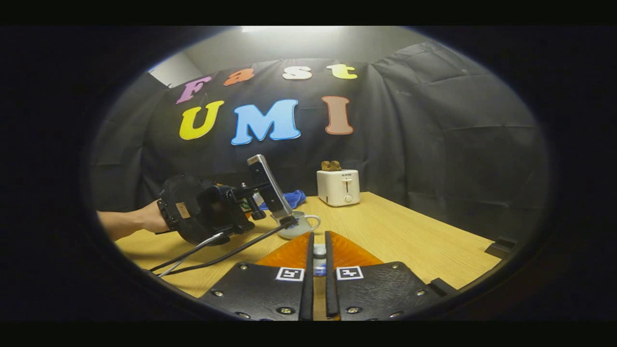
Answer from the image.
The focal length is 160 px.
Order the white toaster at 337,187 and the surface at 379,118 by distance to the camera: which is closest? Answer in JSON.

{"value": "white toaster at 337,187"}

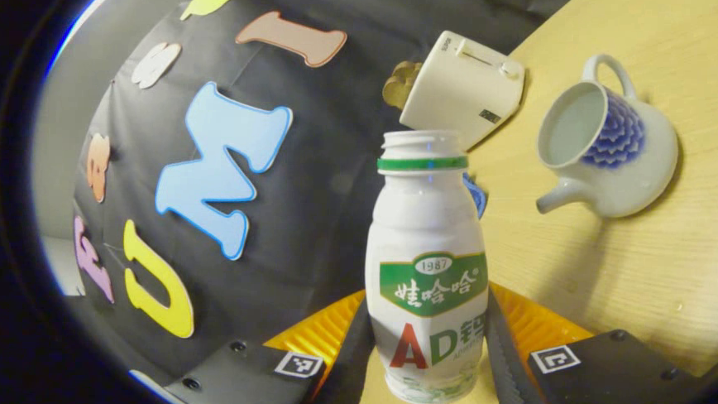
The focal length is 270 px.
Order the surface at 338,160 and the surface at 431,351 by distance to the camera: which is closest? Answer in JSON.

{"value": "surface at 431,351"}

